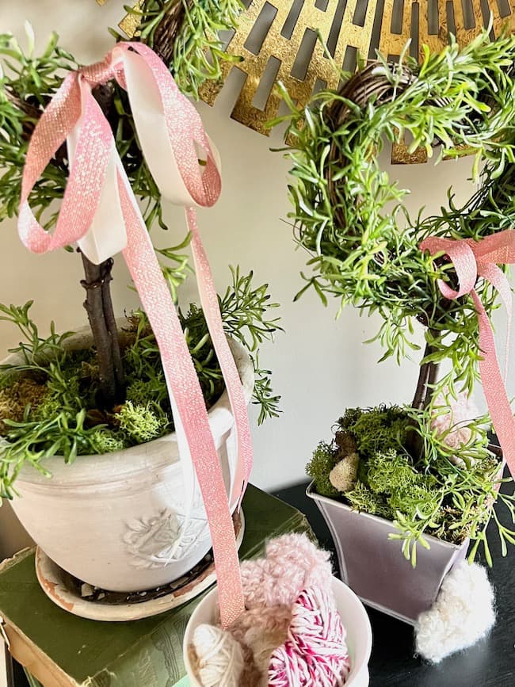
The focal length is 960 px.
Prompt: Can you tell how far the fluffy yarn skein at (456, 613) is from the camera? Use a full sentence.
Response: From the viewpoint of this photo, the fluffy yarn skein at (456, 613) is 61.8 centimetres away.

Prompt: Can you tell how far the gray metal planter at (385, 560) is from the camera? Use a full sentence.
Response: From the viewpoint of this photo, the gray metal planter at (385, 560) is 63.7 centimetres away.

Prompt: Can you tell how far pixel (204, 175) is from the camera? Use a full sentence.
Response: From the viewpoint of this photo, pixel (204, 175) is 50.8 centimetres away.

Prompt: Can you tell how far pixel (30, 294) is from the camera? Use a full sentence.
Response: From the viewpoint of this photo, pixel (30, 294) is 64.1 centimetres away.

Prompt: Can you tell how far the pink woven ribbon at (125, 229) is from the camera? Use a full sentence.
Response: From the viewpoint of this photo, the pink woven ribbon at (125, 229) is 49.3 centimetres away.

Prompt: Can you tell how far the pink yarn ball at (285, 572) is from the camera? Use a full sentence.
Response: From the viewpoint of this photo, the pink yarn ball at (285, 572) is 53.6 centimetres away.

